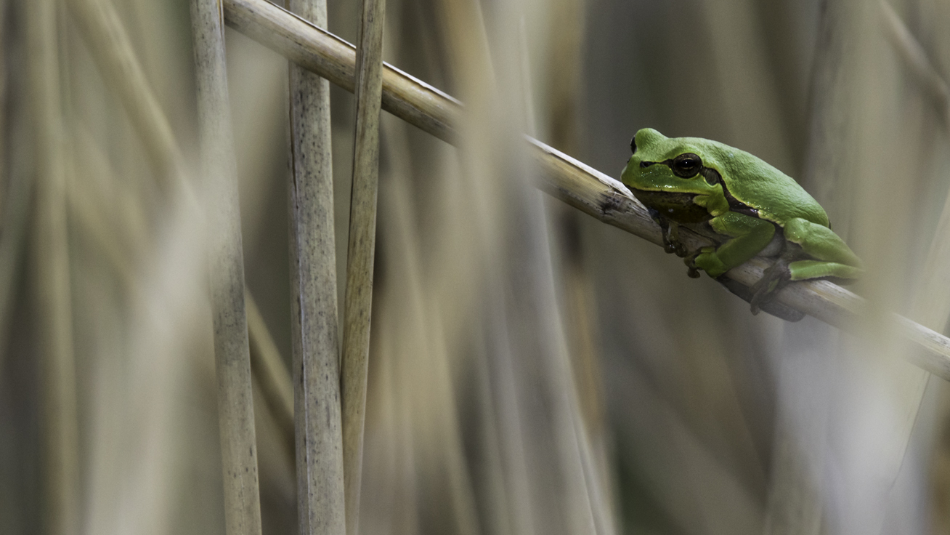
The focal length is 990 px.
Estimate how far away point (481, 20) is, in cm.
14.7
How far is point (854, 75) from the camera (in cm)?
14.6
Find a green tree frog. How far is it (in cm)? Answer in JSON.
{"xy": [736, 211], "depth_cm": 15.8}
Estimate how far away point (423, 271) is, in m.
0.17
